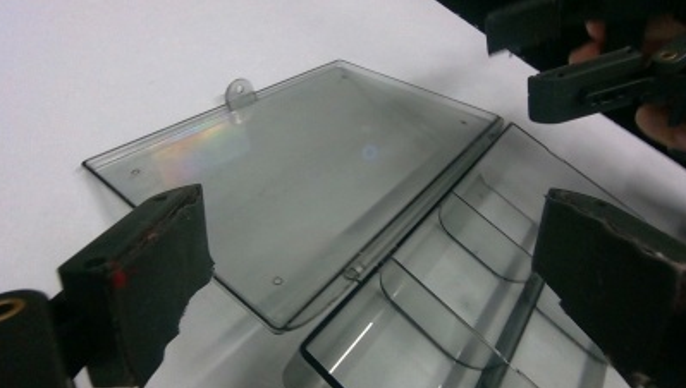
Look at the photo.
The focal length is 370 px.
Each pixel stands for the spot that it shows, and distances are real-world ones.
Between pixel 176,35 and pixel 148,193, the distance is 5 in.
The estimated depth of pixel 148,193 from the camera is 7 in.
distance from pixel 585,359 to pixel 556,139 is roughly 8 in
The distance between the lens and pixel 470,287 is 8 in.
Pixel 556,139 sits 12 in from the camera.
